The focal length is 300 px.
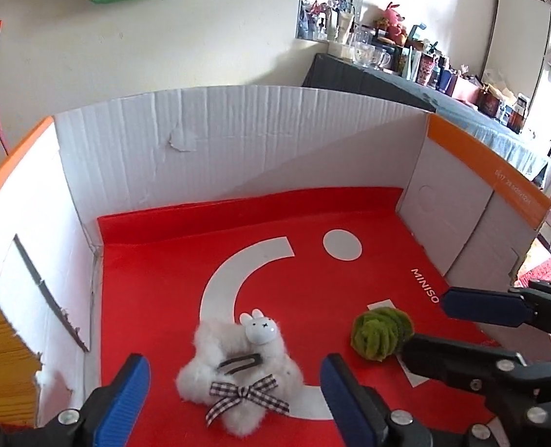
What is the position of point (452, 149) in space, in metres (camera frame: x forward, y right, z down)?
(0.202, 0.140, -0.064)

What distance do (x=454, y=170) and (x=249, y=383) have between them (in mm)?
211

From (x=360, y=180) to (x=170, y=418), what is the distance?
0.719ft

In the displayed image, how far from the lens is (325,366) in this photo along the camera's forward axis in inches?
4.12

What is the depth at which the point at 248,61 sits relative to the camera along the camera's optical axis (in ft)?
3.579

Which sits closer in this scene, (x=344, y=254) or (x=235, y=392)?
(x=235, y=392)

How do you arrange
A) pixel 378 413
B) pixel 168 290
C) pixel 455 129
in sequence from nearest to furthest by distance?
pixel 378 413, pixel 168 290, pixel 455 129

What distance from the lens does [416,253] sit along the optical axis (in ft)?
0.774

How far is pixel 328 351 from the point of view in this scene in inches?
6.16

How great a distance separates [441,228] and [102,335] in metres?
0.261

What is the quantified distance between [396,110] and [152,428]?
0.262 meters

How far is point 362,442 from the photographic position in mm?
65

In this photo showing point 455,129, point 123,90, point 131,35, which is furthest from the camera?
point 123,90

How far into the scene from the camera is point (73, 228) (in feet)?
0.511

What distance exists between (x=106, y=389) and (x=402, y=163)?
26.0 cm

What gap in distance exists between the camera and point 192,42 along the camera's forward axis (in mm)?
959

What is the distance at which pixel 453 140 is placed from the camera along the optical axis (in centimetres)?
19.9

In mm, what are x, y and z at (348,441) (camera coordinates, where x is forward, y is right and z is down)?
(73, 25, 66)

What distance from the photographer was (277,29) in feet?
3.394

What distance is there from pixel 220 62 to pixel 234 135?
1066 millimetres

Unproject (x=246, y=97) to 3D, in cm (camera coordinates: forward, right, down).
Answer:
(17.8, -1.6, -8.1)

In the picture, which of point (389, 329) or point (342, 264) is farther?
point (342, 264)

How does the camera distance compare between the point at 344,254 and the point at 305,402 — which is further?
the point at 344,254
